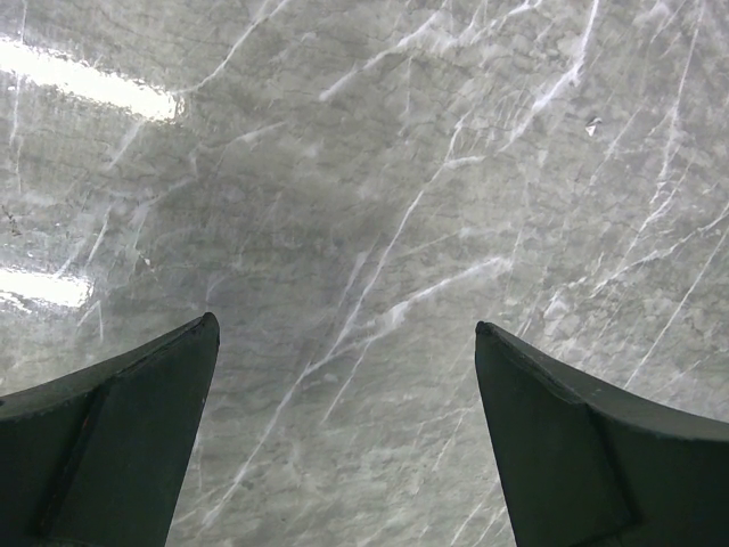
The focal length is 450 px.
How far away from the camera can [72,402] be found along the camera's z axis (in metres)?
0.077

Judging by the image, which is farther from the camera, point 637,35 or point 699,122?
point 699,122

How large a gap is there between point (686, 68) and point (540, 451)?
1.203ft

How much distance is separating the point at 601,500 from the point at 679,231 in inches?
15.46

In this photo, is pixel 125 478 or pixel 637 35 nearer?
pixel 125 478

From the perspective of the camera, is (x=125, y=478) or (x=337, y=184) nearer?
(x=125, y=478)

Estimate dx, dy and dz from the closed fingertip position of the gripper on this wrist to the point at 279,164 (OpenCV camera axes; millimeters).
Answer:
(-36, -73, 73)

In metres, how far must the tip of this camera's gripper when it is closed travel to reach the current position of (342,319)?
0.111

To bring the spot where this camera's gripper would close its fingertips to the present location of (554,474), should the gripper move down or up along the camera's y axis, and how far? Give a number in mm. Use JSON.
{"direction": "down", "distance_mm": 21}

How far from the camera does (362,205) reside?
247mm

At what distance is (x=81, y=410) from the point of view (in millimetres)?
78

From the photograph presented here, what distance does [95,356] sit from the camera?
0.209 meters

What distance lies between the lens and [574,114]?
29.5 cm

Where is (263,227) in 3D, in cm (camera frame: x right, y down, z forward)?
(-5.0, -2.5, 22.7)

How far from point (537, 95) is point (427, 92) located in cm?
8.1

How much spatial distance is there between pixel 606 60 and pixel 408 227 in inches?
7.15

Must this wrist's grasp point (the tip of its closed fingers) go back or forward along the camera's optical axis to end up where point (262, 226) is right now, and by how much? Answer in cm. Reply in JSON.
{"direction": "forward", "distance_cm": 7.8}

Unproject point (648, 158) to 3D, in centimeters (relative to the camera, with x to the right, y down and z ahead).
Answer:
(21.9, -9.0, 33.7)

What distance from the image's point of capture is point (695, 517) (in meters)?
0.055

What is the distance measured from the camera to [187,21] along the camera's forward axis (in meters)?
0.190

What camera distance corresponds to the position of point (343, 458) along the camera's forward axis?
0.940ft

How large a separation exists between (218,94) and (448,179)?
136mm

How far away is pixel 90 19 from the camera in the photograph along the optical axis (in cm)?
17.7

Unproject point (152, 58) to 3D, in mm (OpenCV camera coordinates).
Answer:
(-90, -93, 189)

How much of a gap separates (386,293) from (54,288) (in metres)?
0.168

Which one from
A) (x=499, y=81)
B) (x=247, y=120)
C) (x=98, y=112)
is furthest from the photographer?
(x=499, y=81)

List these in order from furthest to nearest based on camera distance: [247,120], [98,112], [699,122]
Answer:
[699,122], [247,120], [98,112]
